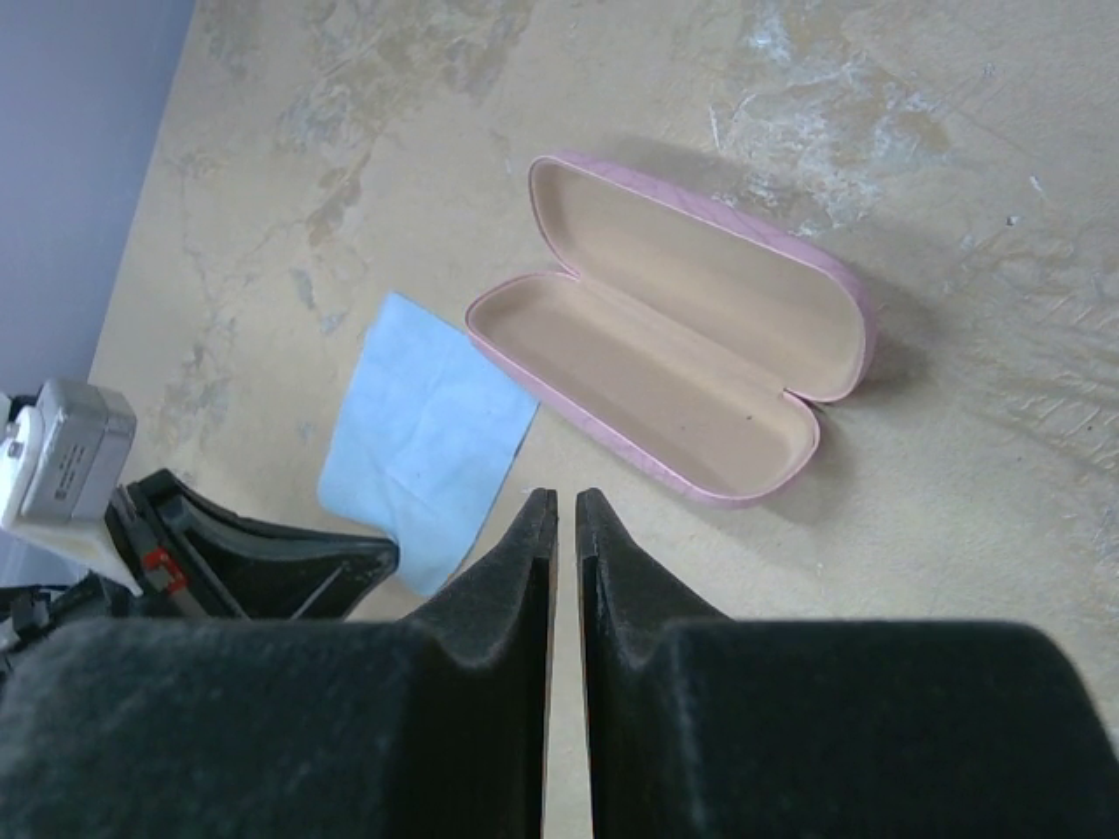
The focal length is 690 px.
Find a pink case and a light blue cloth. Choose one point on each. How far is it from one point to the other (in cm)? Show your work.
Pink case: pixel (693, 324), depth ≈ 28.4 cm
Light blue cloth: pixel (432, 420), depth ≈ 37.6 cm
Difference in the image plane ≈ 13.2 cm
Depth difference = 37.6 − 28.4 = 9.2 cm
Total distance = √(difference in the image plane² + depth difference²) = √(13.2² + 9.2²) = 16.1 cm
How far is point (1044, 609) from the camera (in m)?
0.214
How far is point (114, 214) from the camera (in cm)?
63.0
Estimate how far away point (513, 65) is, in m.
0.360
